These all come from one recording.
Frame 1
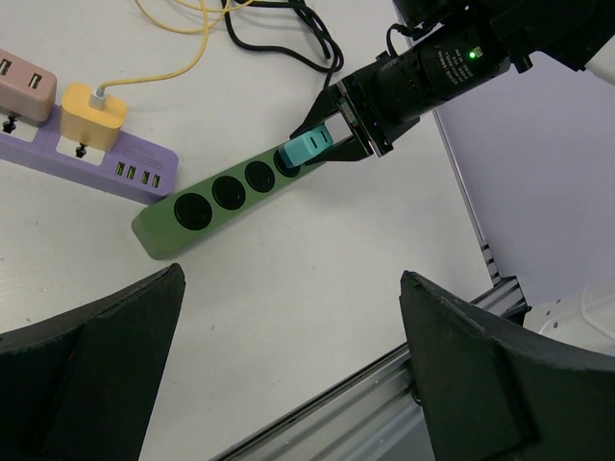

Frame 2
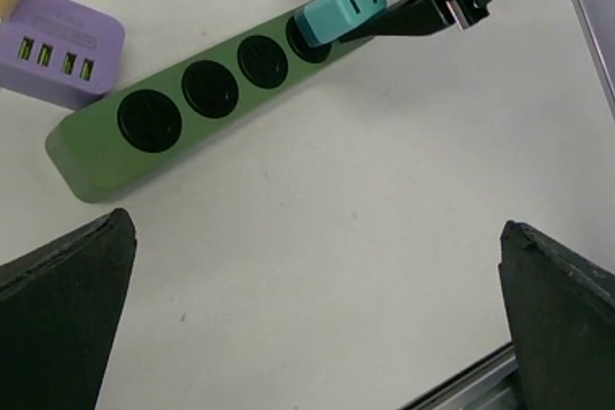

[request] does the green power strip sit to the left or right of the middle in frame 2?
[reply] Left.
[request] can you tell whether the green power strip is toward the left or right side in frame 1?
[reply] Left.
